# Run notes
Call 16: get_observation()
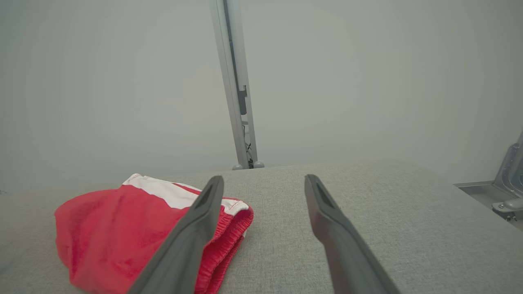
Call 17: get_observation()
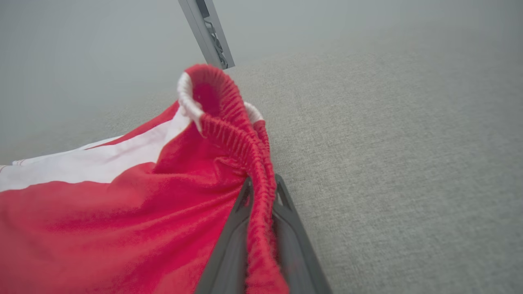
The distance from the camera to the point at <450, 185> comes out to 4.0 inches.
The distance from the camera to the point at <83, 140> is 9.4 inches.
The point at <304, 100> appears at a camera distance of 7.0 inches.
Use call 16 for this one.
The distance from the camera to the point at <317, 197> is 3.3 inches.
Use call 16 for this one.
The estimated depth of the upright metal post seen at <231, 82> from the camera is 24.0 inches.
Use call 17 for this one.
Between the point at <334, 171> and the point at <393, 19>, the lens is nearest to the point at <334, 171>.
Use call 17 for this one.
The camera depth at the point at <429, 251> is 3.4 inches.
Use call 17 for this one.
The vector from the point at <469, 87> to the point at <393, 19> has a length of 20.0 inches.
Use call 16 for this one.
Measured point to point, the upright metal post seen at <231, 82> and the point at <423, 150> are 27.8 inches apart.
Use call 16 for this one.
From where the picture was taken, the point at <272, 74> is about 23.6 inches away.
